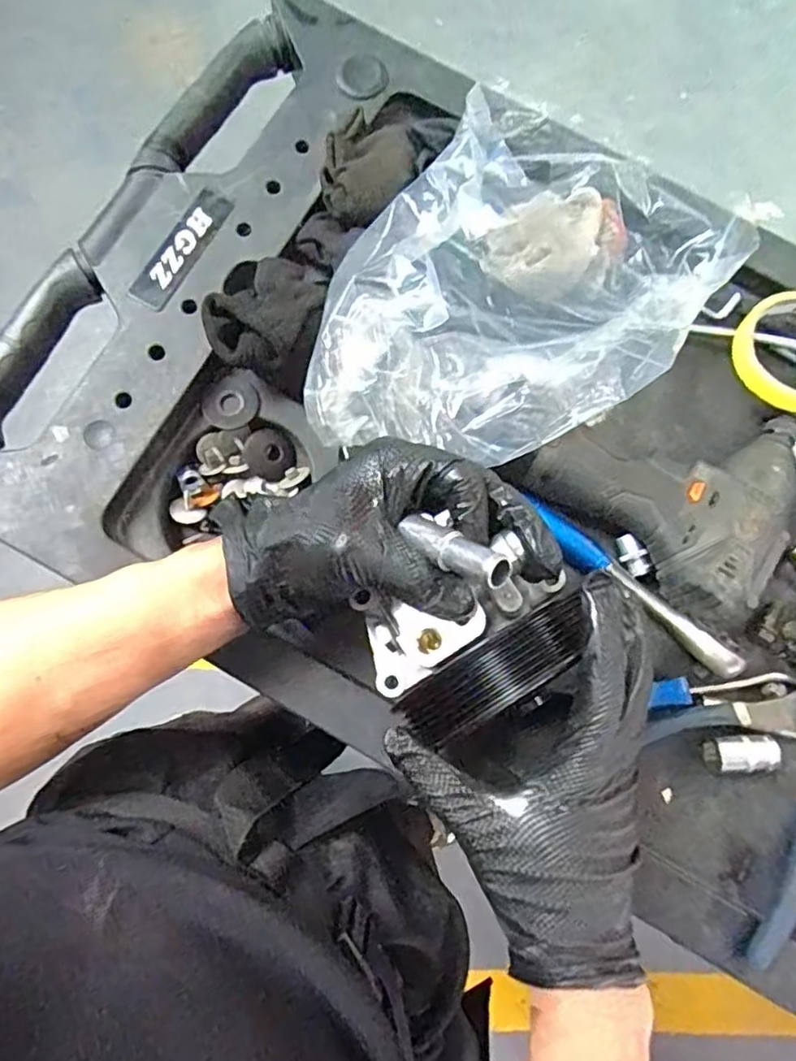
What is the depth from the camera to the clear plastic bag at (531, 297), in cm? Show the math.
Opposite edges: (568, 128), (337, 447)
Actual size across the line of sight ≈ 24.6 cm
Apparent size = √((568 - 337)² + (447 - 128)²) = 394 px
Focal length ≈ 640 px
Distance from the camera = focal length · actual size / apparent size = 640 · 24.6 / 394 = 40.0 cm
